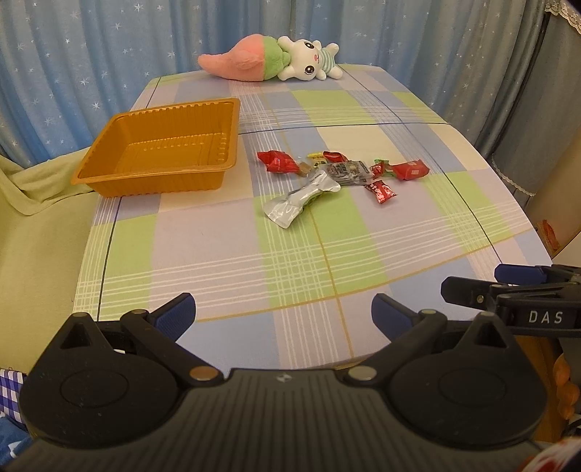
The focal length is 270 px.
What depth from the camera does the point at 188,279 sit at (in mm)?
317

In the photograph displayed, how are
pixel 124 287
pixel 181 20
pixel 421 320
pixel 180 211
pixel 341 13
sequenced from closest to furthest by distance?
pixel 421 320
pixel 124 287
pixel 180 211
pixel 181 20
pixel 341 13

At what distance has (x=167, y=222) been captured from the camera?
14.53 inches

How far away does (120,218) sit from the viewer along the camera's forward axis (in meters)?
0.37

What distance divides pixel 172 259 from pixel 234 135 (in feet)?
0.67

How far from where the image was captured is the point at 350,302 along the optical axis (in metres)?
0.31

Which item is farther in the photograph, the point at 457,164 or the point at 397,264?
the point at 457,164

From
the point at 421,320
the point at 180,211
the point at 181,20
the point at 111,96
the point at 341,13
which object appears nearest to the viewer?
the point at 421,320

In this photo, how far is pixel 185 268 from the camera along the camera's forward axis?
1.071 ft

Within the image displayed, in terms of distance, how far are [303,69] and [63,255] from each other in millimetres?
951

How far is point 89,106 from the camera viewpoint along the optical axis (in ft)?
2.43

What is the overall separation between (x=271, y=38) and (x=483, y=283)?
2.402 ft

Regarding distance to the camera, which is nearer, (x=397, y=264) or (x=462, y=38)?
(x=397, y=264)

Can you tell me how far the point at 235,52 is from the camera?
58.3cm

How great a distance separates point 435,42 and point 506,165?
788mm

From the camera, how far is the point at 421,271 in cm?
33.2

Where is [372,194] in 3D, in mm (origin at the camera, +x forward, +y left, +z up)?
(415, -141, 57)

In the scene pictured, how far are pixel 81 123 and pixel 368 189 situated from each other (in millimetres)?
1093

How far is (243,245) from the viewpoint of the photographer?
350 millimetres

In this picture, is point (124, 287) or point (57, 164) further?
point (57, 164)

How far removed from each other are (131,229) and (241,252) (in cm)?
17.7

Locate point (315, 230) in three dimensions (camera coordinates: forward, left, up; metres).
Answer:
(0.370, -0.043, 0.000)

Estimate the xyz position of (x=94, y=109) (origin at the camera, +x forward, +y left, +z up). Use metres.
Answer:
(0.761, 0.711, 0.454)
